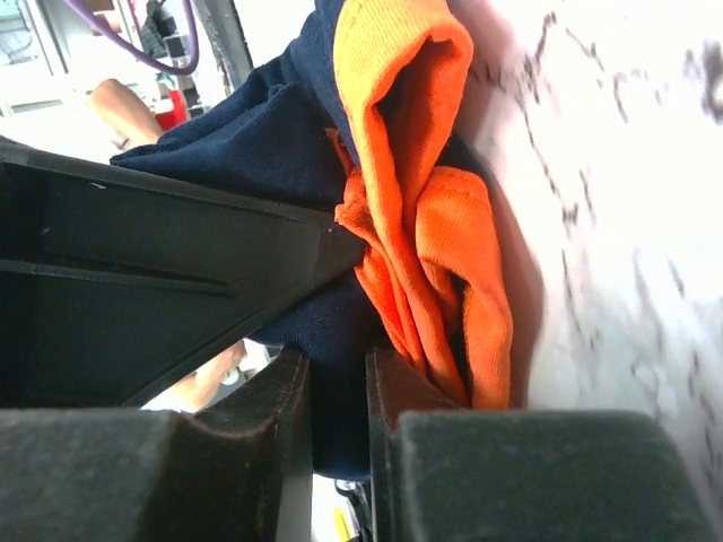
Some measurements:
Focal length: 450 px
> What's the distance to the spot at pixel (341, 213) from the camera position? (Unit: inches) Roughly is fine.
Roughly 4 in
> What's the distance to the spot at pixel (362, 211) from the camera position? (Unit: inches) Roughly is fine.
Roughly 4 in
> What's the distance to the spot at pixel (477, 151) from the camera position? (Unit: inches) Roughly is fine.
Roughly 3 in
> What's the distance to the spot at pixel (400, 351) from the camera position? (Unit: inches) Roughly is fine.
Roughly 4 in
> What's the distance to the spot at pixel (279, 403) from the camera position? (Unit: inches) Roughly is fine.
Roughly 3 in
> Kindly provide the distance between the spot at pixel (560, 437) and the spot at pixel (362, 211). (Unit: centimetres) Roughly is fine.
Roughly 8 cm
